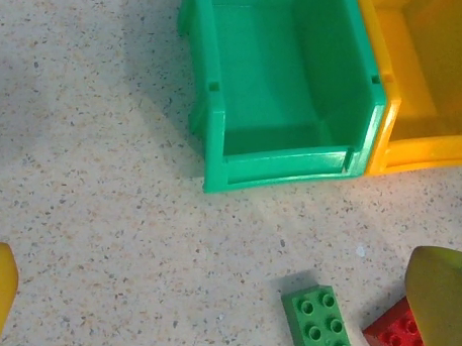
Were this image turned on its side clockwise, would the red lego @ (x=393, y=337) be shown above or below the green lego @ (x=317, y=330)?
below

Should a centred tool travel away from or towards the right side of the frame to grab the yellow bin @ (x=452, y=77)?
towards

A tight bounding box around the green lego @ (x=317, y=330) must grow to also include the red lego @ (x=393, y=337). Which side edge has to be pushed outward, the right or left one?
right

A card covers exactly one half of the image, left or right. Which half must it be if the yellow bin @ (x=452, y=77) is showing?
left

